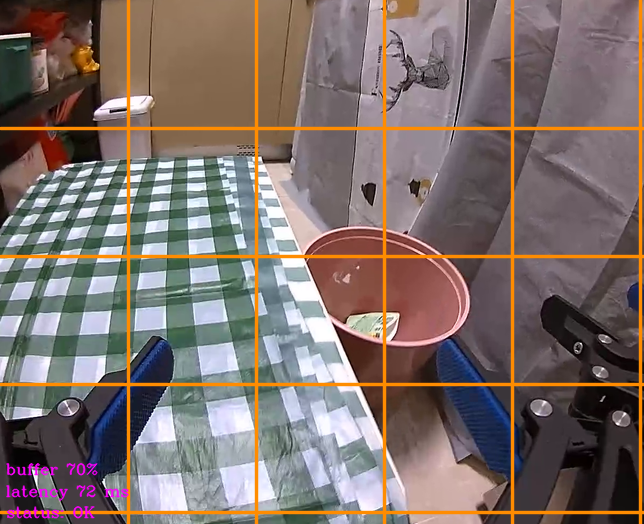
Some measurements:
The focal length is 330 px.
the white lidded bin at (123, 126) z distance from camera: 0.879 metres
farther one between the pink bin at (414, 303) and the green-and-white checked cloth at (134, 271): The pink bin
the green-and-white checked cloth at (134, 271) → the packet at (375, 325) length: 0.385 metres
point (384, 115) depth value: 0.672 metres
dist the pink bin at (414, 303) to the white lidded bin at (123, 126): 1.012 metres
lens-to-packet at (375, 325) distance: 0.551 metres
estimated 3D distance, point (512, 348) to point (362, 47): 0.730 metres
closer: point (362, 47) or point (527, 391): Point (527, 391)
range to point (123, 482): 0.164 metres
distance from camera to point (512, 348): 0.423 metres
